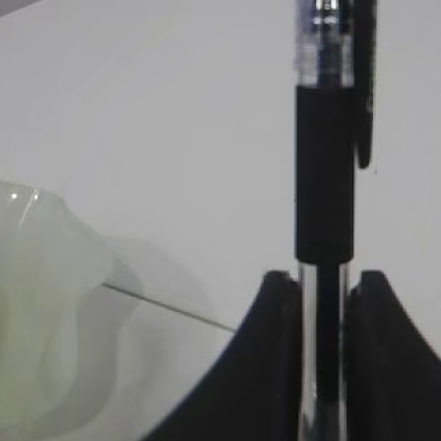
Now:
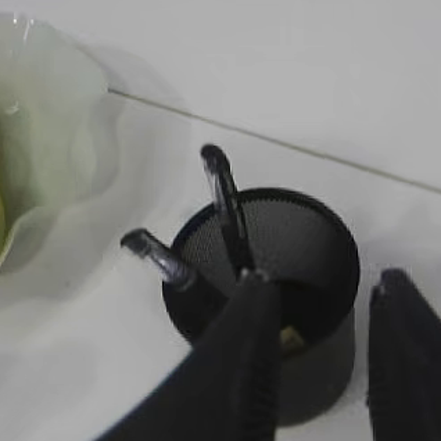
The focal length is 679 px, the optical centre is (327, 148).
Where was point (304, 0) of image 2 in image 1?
[367, 197]
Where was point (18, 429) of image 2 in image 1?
out of view
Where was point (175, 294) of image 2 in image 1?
out of view
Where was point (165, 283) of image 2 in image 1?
out of view
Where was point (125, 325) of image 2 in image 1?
out of view
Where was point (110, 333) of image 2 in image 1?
out of view
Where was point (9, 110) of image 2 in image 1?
out of view
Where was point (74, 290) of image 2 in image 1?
out of view
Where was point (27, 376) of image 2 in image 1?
out of view
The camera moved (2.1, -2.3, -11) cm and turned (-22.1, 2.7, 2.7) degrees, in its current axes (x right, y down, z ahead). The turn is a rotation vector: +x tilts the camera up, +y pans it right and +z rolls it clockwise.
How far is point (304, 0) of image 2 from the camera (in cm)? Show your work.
Match in image 1: (367, 197)
Lens distortion: small
With the camera's turn undone = (367, 197) rotated by (22.1, -2.7, -2.7) degrees = (332, -73)
Shift in y = -73 - 0 = -73 px
Pixels from centre = -73 - 148 = -221 px
Depth = (focal length * move down - pixels from centre * move ahead) / shift = (679 * (-2.3) - (-221) * (-11)) / (-73) = (-1561.7 - 2431) / (-73) = -3992.7 / (-73) = 54.7 cm
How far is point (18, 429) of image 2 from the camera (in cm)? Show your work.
Match in image 1: out of view, so can't triangulate
Estimated depth: about 35.1 cm
